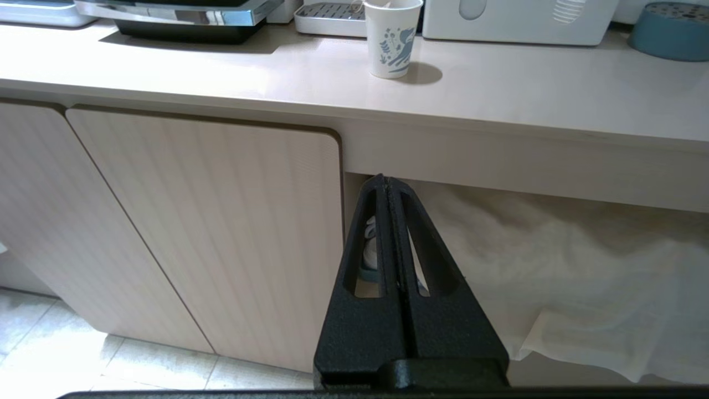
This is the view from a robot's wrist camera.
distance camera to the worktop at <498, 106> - 44 centimetres.
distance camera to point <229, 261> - 70 centimetres.
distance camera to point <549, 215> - 68 centimetres.
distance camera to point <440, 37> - 58 centimetres.
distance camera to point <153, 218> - 65 centimetres.
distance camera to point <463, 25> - 57 centimetres.
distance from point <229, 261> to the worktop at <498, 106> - 54 centimetres.
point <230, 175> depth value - 54 centimetres.
